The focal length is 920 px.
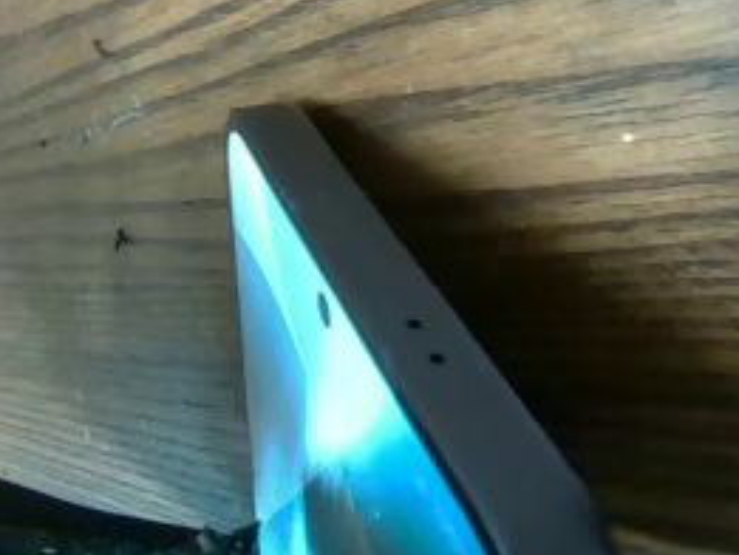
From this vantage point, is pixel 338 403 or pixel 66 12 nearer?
pixel 338 403

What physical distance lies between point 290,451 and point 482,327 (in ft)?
0.092

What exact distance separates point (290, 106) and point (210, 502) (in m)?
0.093

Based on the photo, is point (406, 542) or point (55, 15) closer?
point (406, 542)

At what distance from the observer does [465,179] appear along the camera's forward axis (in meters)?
0.097

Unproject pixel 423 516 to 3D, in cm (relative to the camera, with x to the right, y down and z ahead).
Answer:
(0.4, 1.9, 7.4)

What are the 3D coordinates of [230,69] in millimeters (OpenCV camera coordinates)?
(-17, -26, 116)

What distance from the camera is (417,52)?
0.094 meters

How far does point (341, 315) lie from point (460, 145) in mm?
24

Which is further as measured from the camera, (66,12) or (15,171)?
(15,171)

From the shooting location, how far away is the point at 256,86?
0.375 ft

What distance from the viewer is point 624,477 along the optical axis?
0.100 metres

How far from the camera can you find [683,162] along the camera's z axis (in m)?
0.079

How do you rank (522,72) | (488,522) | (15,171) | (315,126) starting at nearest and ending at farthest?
(488,522), (522,72), (315,126), (15,171)

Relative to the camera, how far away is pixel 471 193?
0.098 meters

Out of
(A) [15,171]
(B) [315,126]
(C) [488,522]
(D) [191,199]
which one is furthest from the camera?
(A) [15,171]

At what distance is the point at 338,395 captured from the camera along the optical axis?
0.295ft

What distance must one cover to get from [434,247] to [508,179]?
15 millimetres

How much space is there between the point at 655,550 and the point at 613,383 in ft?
0.069

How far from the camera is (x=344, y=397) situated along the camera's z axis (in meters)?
0.088

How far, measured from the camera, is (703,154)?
0.078 metres

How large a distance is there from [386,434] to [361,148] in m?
0.039

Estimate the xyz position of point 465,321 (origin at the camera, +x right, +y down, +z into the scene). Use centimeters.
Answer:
(1.1, 0.5, 10.7)
